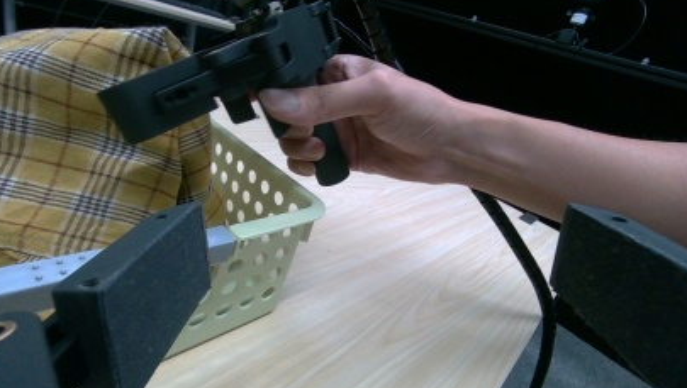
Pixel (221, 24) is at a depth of 69.3 inches.
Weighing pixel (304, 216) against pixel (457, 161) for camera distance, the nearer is pixel (304, 216).
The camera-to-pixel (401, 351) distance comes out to 9.6 inches.
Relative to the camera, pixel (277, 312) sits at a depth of 9.6 inches.
